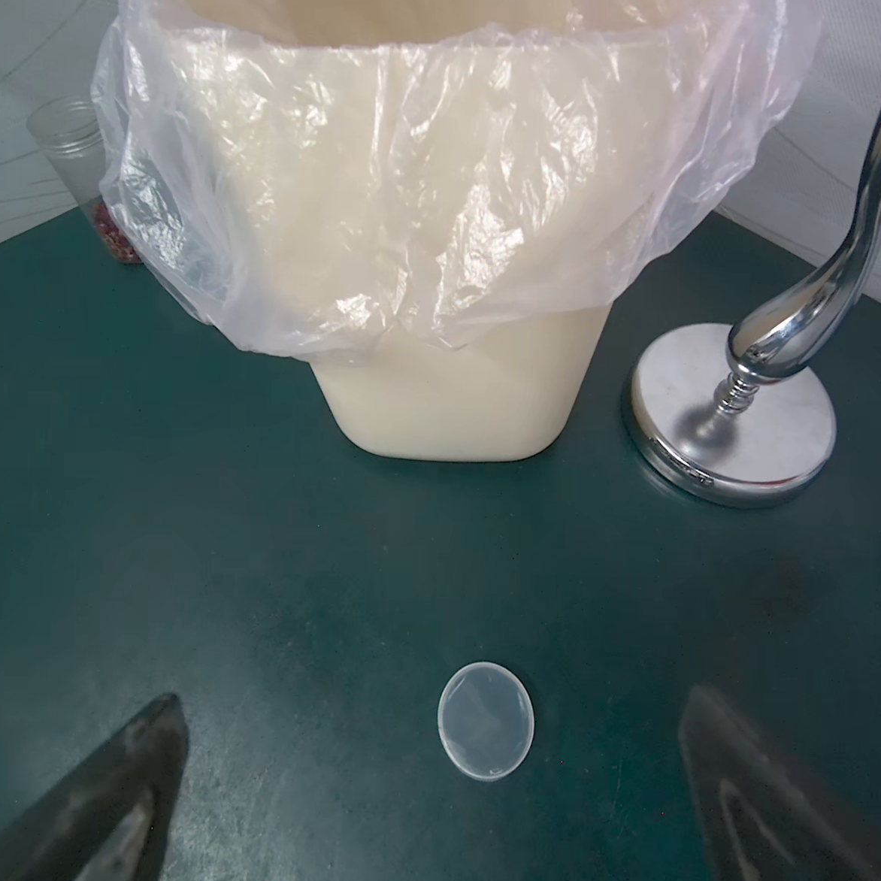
(1) Taking image rows numbered from the bottom, is the row of the translucent lid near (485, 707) minus the row of the tall jar negative or positive?
Solution: negative
(2) If a scanner swept across the photo starting from its left edge, which would it reach first, the tall jar or the translucent lid?
Solution: the tall jar
(3) When passing the tall jar over to the translucent lid, does the object travel rightward in the photo?
Solution: yes
(4) If detections are sorted by top-left-origin y in ascending order, which comes first, the translucent lid or the tall jar?
Solution: the tall jar
